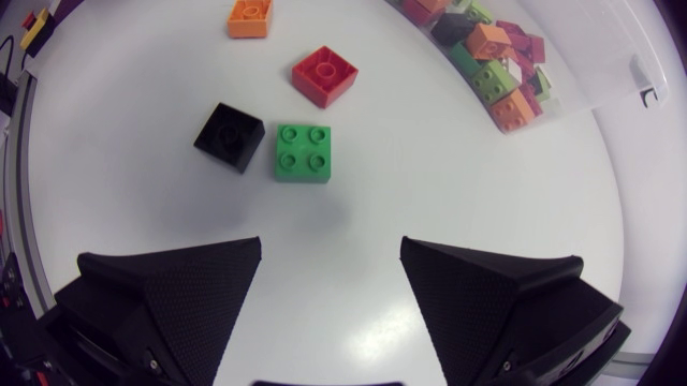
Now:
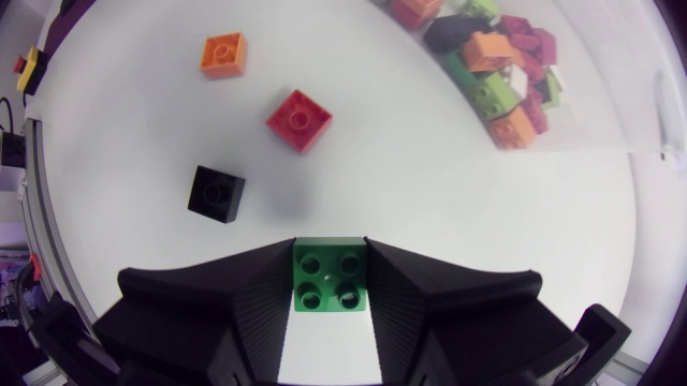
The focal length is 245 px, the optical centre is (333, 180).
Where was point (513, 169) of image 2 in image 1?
[514, 152]
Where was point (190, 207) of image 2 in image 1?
[197, 143]
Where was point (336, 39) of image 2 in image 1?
[355, 23]
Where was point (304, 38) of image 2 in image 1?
[326, 18]
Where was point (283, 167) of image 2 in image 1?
[302, 120]
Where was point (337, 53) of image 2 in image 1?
[357, 33]
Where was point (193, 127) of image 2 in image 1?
[208, 77]
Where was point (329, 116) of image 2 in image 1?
[354, 70]
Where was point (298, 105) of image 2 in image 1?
[326, 58]
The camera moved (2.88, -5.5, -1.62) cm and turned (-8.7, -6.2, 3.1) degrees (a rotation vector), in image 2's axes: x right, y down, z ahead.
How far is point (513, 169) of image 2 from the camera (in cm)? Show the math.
In image 1: (514, 152)
Lens distortion: too large to triangulate
Depth ≈ 18.2 cm
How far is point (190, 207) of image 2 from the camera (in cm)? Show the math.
In image 1: (197, 143)
Lens distortion: too large to triangulate
Depth ≈ 14.3 cm
